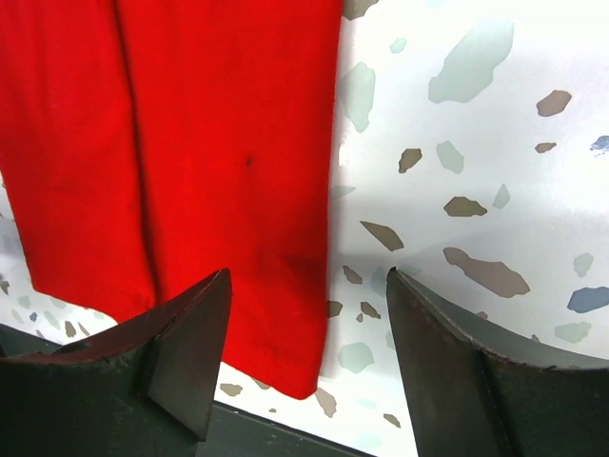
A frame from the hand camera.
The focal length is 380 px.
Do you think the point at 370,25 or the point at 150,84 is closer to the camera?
Pretty sure it's the point at 370,25.
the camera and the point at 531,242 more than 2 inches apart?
Yes.
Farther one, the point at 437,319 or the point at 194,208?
I think the point at 194,208.
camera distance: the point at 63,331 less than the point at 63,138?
No.
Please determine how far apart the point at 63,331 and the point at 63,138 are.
Roughly 7.2 inches in a straight line.
